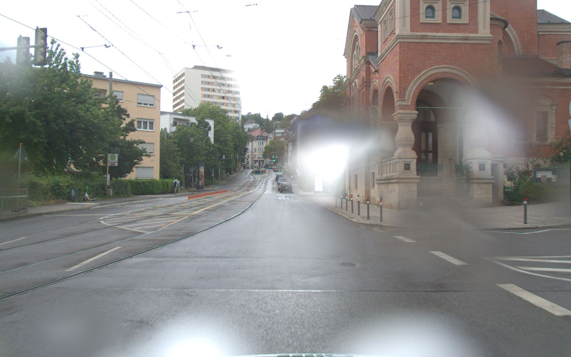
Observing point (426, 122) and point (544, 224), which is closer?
point (544, 224)

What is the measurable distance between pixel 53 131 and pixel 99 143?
332cm

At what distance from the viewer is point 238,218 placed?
17904 mm

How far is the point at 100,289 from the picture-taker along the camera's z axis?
646 centimetres

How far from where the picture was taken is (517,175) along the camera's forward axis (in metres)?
27.2

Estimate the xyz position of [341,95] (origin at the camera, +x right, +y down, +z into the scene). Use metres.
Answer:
(5.02, -7.44, 46.68)

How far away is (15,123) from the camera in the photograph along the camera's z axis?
36.2 meters

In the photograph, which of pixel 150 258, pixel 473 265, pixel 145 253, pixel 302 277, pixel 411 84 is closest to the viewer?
pixel 302 277

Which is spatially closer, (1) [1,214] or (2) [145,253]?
(2) [145,253]

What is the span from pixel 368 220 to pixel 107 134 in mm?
24780

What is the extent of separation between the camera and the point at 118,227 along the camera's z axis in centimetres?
1506

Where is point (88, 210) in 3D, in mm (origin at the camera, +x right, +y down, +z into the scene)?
(-10345, 1693, 24659)

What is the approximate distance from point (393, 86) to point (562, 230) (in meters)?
12.8

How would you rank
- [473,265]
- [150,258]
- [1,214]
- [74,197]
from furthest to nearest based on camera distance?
[74,197] > [1,214] > [150,258] > [473,265]

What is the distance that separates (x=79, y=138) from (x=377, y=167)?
23225mm

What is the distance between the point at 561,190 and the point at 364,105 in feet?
44.8

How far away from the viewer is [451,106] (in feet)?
76.8

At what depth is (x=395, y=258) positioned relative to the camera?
880 centimetres

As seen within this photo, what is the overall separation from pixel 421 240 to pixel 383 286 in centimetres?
473

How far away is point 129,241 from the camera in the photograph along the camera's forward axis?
11684 millimetres

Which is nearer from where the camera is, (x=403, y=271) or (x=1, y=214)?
(x=403, y=271)

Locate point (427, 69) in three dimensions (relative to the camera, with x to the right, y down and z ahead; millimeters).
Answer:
(6587, -4836, 23044)

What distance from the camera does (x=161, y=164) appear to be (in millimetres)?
65746
